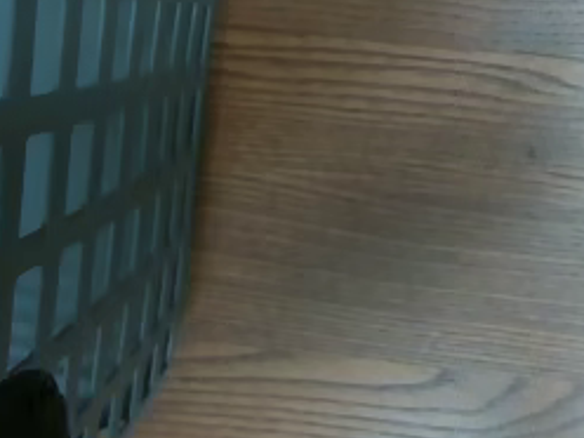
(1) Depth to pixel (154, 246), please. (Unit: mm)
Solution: That's 333 mm.
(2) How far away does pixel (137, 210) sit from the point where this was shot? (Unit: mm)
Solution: 304 mm, roughly.
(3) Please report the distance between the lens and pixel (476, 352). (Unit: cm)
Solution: Somewhere near 38.6 cm.
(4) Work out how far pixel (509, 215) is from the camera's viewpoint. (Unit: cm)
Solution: Depth: 36.5 cm.
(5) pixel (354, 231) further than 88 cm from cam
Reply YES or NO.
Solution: NO
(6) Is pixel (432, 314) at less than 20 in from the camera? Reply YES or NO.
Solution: YES
